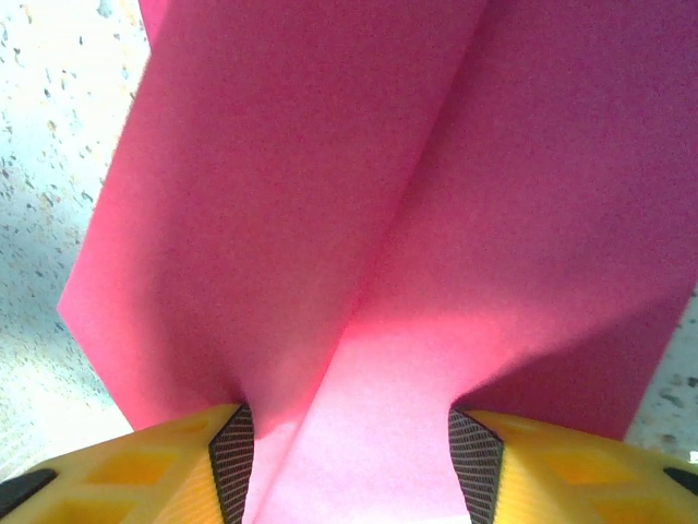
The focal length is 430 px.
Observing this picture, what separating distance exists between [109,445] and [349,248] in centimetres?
5.2

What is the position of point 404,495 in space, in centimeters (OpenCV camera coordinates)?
(1.4, 5.8, 10.7)

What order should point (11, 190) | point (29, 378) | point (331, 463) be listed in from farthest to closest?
1. point (29, 378)
2. point (11, 190)
3. point (331, 463)

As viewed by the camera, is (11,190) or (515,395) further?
(11,190)

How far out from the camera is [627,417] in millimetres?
71

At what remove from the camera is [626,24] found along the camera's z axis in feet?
0.158

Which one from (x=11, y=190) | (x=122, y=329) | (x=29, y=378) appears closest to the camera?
(x=122, y=329)

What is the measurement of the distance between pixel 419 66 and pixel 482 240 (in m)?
0.027

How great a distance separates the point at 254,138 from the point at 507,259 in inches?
1.72

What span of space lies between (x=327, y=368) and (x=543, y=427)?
43 mm

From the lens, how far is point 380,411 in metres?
0.094

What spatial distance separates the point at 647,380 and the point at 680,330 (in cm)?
1.0

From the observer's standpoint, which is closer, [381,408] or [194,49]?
[194,49]

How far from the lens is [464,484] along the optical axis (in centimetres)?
9.0

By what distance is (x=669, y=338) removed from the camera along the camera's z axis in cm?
6.2

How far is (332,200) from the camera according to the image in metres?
0.069

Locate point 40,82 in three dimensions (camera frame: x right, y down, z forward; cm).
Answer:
(-7.7, -4.6, 10.5)

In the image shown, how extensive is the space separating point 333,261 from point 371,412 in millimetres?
40

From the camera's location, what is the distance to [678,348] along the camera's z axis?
0.205 feet

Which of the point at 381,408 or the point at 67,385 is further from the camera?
the point at 67,385

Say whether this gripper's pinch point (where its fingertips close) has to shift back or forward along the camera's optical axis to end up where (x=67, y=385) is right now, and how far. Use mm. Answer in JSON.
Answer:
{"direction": "forward", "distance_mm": 113}

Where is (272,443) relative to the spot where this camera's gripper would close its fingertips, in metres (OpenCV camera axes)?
(-0.021, 0.009, 0.011)

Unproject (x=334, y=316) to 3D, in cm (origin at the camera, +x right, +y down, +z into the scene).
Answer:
(-0.3, 0.9, 8.1)

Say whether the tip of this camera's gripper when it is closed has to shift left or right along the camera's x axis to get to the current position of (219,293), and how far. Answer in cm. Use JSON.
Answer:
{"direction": "left", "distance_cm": 2.6}

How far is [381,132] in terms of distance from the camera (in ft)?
0.205

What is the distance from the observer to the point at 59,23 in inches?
3.62

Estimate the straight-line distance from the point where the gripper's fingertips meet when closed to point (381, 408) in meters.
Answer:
0.006
